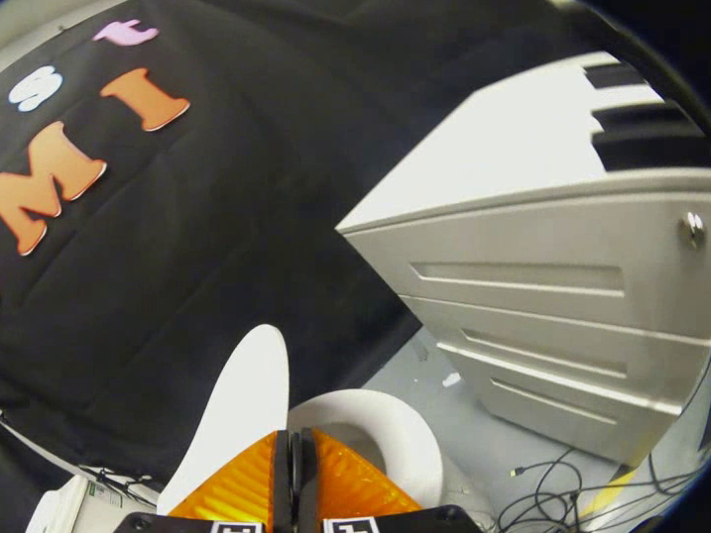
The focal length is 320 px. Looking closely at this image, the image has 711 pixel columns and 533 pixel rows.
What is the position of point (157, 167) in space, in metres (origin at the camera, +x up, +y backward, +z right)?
(0.375, -0.813, -0.593)

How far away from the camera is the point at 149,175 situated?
0.802m

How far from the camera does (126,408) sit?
82.4 centimetres

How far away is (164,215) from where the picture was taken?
0.844 meters

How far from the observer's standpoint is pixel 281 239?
105.7 centimetres

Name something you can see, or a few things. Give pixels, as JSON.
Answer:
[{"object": "pale grey drawer cabinet", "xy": [561, 279]}, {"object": "light floor", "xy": [492, 429]}, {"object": "white toilet lid", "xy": [243, 407]}, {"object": "white seat ring", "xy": [405, 434]}]

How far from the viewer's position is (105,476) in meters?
0.760

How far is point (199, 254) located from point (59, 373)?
0.733m

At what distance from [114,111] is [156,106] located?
0.487ft

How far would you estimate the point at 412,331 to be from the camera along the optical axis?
1401 millimetres

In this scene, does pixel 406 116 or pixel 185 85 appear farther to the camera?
pixel 406 116

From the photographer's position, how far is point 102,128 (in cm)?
69.1

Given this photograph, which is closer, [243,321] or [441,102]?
[243,321]

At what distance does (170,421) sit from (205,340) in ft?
1.421

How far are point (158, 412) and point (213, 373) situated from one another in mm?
302

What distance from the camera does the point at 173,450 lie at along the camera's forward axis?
3.070ft

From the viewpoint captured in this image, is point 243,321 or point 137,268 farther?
point 243,321

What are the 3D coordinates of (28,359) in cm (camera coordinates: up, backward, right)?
(-33.8, -59.7, -109.4)
